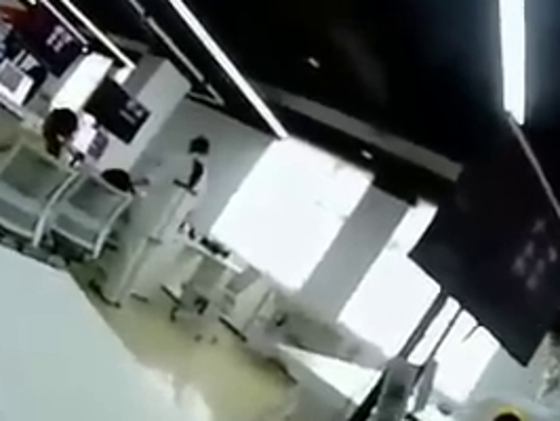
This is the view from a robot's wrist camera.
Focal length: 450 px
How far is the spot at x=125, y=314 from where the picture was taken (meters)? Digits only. 3.59
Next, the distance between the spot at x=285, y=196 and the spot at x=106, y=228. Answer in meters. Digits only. 3.04
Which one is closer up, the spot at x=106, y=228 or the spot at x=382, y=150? spot at x=106, y=228
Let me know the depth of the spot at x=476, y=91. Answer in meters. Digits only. 2.96
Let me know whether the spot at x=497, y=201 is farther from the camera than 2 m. No.
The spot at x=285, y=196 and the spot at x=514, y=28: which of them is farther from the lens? spot at x=285, y=196
